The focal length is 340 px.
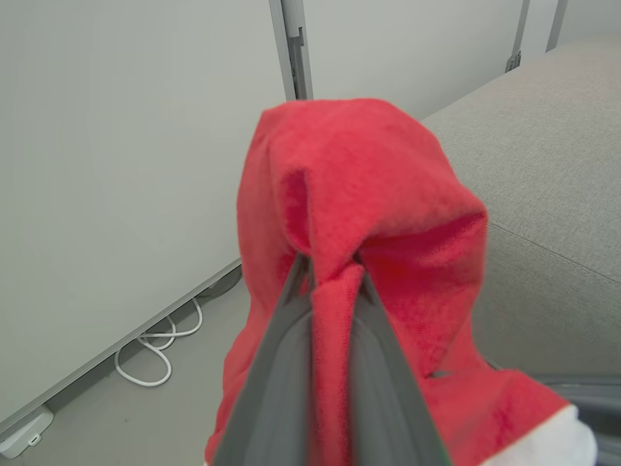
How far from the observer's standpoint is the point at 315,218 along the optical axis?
80mm

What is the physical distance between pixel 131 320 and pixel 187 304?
0.155m

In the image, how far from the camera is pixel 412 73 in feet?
3.110

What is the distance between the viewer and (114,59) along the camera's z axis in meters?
0.492

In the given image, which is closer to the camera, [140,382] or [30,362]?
[30,362]

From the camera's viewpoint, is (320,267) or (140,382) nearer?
(320,267)

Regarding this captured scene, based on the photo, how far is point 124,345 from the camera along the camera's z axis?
70.7 cm

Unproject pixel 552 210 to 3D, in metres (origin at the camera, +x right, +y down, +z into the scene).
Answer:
(0.292, -0.027, 0.386)

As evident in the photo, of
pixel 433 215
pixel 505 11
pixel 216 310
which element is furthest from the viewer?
pixel 505 11

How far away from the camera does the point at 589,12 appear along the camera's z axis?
1.046 metres

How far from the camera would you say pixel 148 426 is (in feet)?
2.084

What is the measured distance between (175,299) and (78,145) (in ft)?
1.175

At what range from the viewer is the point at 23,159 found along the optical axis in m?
0.474

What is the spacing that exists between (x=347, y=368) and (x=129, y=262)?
661mm

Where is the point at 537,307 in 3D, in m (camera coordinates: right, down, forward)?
(0.269, 0.089, 0.382)

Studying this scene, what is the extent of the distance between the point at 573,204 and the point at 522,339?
0.595ft

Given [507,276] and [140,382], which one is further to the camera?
[140,382]

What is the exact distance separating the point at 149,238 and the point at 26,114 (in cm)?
26.4

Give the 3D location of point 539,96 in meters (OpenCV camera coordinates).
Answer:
(0.428, -0.255, 0.595)

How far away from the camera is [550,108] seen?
55.1cm

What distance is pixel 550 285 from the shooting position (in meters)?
0.365

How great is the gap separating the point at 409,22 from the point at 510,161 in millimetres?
589

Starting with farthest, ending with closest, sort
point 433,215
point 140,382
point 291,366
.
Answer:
point 140,382, point 433,215, point 291,366
